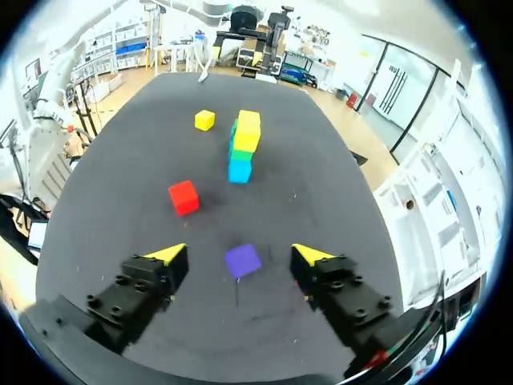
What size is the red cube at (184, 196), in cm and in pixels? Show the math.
Physical span ≈ 4.1 cm
Opposite edges: (179, 182), (190, 212)
Apparent span = √((190 − 179)² + (212 − 182)²) = 32 px
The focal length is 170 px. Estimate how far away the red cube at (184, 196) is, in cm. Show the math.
Depth = focal length × physical span ÷ apparent span = 170 × 4.1 ÷ 32 = 21.8 cm
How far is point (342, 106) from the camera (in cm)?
315.9
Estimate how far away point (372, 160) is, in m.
1.966
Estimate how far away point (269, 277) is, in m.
0.187
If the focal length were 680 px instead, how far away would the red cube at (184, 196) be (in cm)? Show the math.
Depth = focal length × physical span ÷ apparent span = 680 × 4.1 ÷ 32 = 87.1 cm
